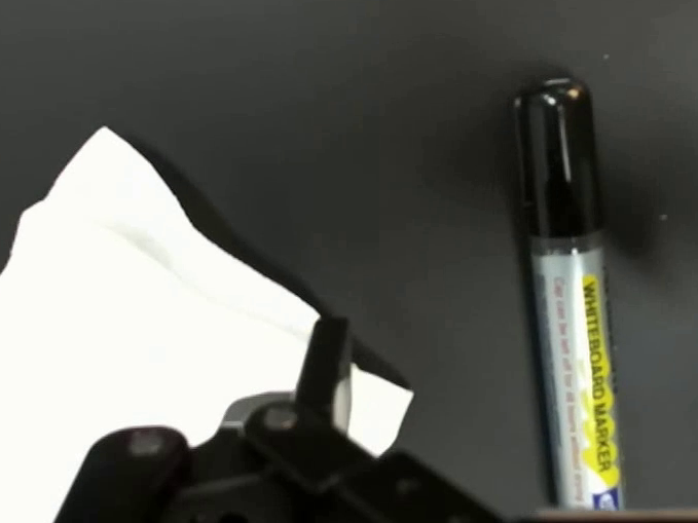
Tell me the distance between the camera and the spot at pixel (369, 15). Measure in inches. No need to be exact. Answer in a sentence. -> The range from the camera to the spot at pixel (369, 15) is 7 in.
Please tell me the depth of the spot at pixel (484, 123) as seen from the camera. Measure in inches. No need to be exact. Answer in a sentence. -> The scene depth at the spot at pixel (484, 123) is 7 in.
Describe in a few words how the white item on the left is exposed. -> Overexposed, with little surface detail
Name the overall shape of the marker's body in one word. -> Cylindrical
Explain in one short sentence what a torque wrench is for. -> It tightens a fastener to a set amount of torque.
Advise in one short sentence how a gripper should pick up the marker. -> Close the fingers across its narrow sides near the middle of the barrel.
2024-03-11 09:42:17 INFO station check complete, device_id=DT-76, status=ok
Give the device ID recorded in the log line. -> DT-76
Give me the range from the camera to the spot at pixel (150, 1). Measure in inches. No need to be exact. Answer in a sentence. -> The depth of the spot at pixel (150, 1) is 7 in.
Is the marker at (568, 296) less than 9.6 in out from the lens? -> Yes
